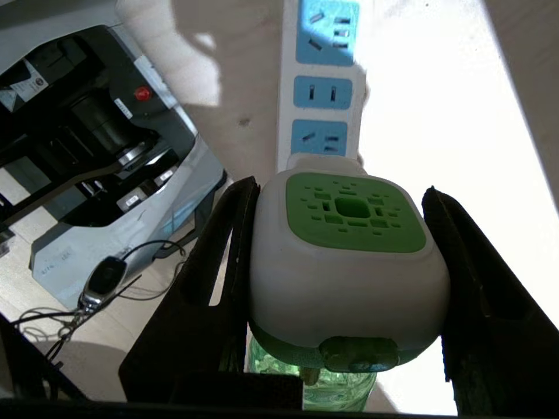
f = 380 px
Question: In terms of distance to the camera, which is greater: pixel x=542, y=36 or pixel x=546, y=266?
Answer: Pixel x=546, y=266

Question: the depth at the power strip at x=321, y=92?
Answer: Roughly 24.7 cm

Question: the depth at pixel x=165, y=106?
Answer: Roughly 79.1 cm

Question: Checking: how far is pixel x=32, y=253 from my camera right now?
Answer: Roughly 92.9 cm

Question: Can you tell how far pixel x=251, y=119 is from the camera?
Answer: Roughly 26.2 cm

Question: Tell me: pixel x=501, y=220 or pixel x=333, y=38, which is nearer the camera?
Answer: Pixel x=333, y=38

